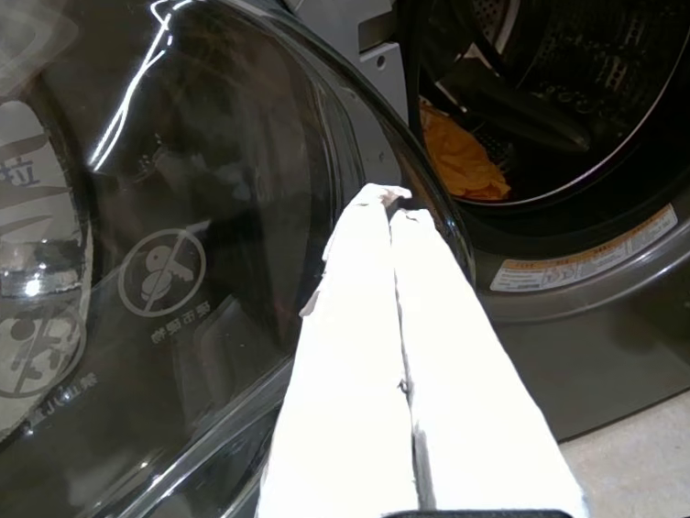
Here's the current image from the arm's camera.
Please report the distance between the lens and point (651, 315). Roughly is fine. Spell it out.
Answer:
Seventy-six centimetres
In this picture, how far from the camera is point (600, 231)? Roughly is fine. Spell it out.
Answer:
Sixty-nine centimetres
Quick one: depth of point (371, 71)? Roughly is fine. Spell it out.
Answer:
Thirty-eight centimetres
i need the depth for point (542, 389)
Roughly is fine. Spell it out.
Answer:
Seventy-six centimetres
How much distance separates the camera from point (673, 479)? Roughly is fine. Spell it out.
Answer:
Eighty-four centimetres
